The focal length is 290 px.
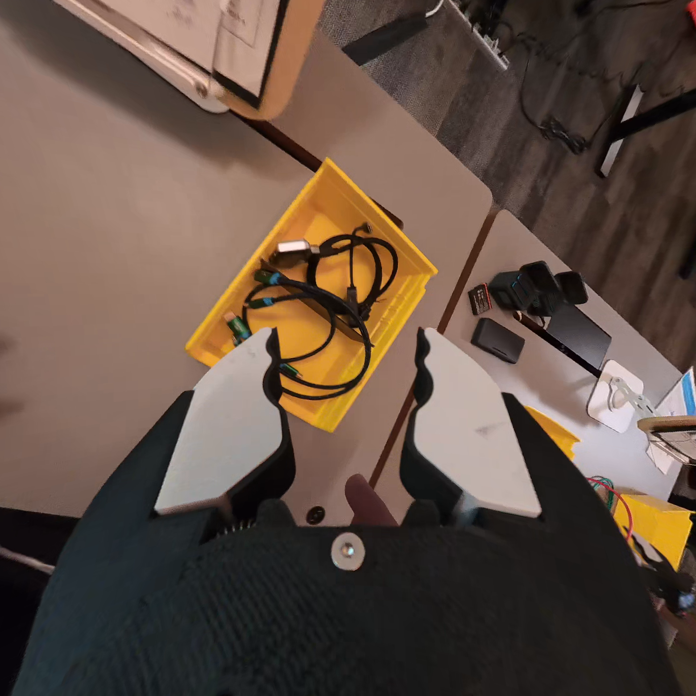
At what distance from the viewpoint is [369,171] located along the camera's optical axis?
18.76 inches

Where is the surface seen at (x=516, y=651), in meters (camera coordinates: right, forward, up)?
(0.023, 0.040, -0.041)

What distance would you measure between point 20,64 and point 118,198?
14.7 centimetres

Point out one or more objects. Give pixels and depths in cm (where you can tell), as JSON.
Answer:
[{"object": "bin", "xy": [335, 413], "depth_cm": 41.3}, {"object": "switch", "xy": [351, 297]}]

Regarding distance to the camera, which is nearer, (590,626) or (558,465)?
(590,626)

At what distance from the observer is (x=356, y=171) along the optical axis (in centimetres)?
46.8

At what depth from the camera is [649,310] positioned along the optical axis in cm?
211.0

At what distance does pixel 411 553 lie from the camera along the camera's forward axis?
0.163 feet

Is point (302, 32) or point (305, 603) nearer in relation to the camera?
point (305, 603)

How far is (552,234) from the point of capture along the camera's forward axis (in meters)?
1.647

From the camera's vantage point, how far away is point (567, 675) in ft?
0.125

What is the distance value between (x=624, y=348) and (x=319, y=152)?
952mm

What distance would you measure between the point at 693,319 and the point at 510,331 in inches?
118.25

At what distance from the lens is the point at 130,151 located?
1.182 feet

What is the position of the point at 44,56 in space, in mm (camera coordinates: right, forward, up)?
(-335, 322, 321)

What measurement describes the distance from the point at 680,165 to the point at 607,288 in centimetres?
105.9

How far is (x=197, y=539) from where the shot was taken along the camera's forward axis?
0.055 metres

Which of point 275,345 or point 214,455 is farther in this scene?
point 275,345
